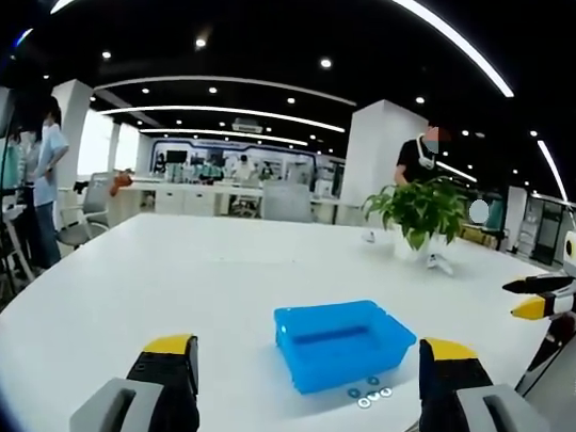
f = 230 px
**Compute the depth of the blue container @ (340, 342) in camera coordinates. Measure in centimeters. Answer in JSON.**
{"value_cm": 29.5}

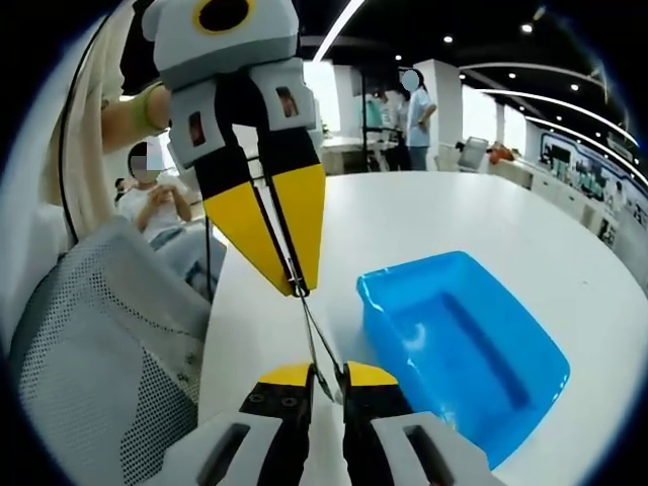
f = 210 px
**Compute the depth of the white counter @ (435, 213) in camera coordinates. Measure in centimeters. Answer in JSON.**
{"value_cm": 39.2}

